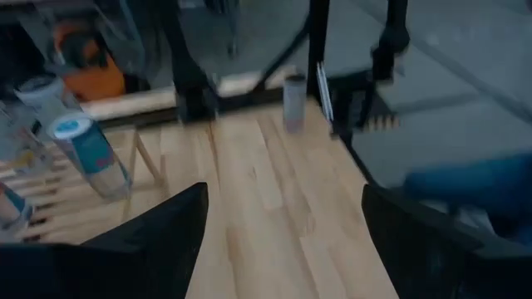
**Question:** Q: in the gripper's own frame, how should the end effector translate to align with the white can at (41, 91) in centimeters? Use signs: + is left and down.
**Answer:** (31.9, -0.9)

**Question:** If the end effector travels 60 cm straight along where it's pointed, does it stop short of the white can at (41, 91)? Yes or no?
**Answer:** No

